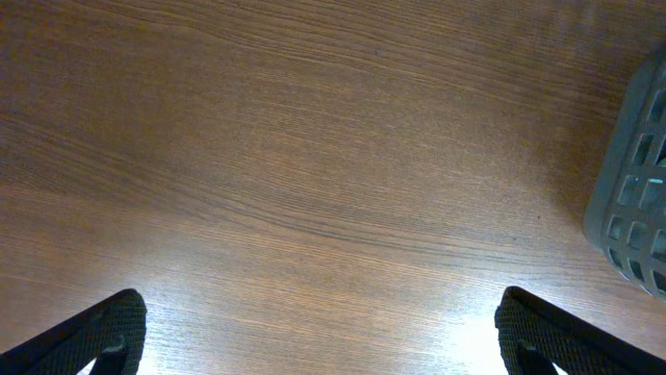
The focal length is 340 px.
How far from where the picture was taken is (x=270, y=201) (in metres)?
0.34

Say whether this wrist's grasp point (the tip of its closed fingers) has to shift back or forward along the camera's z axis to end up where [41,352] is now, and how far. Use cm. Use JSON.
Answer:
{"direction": "back", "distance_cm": 3.7}

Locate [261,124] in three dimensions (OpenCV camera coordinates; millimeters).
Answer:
(-69, -61, 322)

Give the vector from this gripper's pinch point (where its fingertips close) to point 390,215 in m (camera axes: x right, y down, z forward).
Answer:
(0.057, -0.007, 0.242)

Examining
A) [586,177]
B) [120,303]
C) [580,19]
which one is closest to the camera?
[120,303]

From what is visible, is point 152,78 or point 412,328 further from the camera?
point 412,328

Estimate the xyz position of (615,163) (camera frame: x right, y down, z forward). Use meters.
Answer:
(0.262, -0.024, 0.311)

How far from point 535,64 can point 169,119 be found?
35.0cm

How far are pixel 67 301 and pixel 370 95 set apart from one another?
38.0cm

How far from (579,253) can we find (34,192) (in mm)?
554

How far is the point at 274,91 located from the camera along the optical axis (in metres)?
0.32

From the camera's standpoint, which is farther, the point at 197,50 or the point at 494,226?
the point at 494,226

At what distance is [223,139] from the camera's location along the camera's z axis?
1.065ft

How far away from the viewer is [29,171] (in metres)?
0.33

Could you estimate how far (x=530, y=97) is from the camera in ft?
1.04

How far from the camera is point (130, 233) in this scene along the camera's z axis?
0.34 meters

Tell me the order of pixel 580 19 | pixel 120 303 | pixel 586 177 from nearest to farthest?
1. pixel 120 303
2. pixel 580 19
3. pixel 586 177

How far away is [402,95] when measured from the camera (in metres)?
0.32

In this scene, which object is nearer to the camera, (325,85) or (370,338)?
(325,85)

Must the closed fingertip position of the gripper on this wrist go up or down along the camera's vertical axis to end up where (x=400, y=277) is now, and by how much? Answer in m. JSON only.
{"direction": "down", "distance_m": 0.058}

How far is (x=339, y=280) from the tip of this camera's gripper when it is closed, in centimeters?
26.1

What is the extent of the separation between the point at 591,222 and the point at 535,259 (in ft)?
0.21

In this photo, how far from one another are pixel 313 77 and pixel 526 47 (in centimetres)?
19.9

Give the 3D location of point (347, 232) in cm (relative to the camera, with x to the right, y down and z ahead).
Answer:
(1.3, 4.4, 34.0)

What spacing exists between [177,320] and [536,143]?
0.41 meters

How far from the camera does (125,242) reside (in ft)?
1.12

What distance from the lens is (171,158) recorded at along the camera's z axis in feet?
1.07
